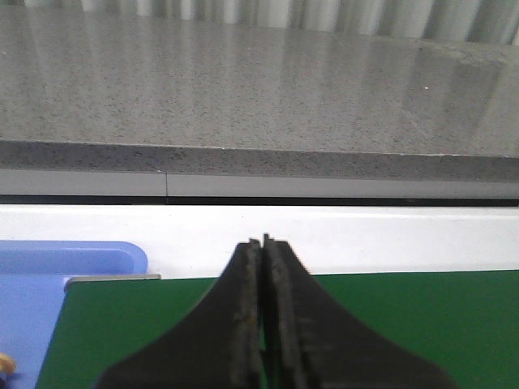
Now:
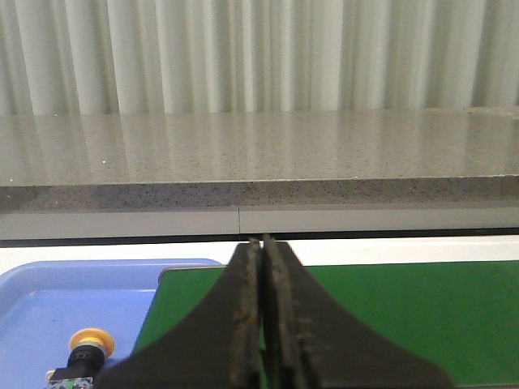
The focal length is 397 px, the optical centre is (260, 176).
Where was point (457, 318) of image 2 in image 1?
hidden
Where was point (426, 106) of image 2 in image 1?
[379, 33]
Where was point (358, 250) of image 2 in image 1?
[289, 223]
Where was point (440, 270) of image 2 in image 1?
[366, 285]
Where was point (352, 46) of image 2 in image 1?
out of view
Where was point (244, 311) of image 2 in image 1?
on the gripper
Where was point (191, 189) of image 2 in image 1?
[109, 151]
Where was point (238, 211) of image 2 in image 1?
[164, 175]
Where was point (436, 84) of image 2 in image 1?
[394, 12]
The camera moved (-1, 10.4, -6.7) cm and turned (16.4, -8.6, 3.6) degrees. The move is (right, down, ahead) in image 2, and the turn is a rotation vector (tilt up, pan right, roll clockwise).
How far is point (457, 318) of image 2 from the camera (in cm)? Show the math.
Same point in image 1: hidden, so can't triangulate
Depth by eye ≈ 31.5 cm
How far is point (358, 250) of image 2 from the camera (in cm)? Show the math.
Same point in image 1: (289, 223)
Lens distortion: small
Without the rotation = (289, 223) rotated by (-16.4, 8.6, -3.6) degrees = (362, 344)
Parallax in y = 344 − 250 = 94 px
Pixels from centre = 344 − 176 = 168 px
Depth = (focal length × move down − pixels from centre × move ahead) / parallax = (397 × 10.4 − 168 × (-6.7)) / 94 = (4128.8 − (-1125.6)) / 94 = 5254.4 / 94 = 55.9 cm
